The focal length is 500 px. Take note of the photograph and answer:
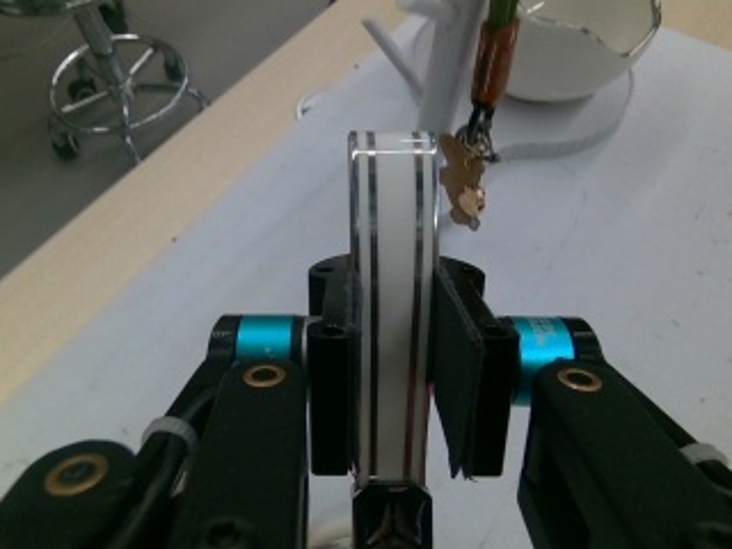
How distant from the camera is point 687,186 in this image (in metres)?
0.348

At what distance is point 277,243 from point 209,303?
5.7cm

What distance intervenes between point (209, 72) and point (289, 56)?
39.54 inches

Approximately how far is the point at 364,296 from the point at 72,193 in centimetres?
121.3

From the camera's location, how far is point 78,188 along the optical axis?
3.574 feet

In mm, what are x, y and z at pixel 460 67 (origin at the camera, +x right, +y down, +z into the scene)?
(43, -95, 230)

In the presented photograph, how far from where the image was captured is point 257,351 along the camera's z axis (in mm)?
82

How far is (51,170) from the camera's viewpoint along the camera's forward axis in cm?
111.3

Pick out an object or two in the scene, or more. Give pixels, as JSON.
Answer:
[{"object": "flat clear tag", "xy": [392, 309]}]

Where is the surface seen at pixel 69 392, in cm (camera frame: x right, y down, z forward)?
(-16.2, 6.5, 26.3)

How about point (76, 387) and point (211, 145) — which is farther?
point (211, 145)

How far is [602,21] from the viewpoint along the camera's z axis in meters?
0.315

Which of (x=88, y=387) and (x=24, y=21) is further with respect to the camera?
(x=24, y=21)

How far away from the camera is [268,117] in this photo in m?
0.392

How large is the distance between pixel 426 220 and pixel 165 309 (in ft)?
0.797

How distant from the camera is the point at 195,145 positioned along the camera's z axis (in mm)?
375

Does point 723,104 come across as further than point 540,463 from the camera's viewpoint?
Yes

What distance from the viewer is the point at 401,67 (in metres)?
0.264
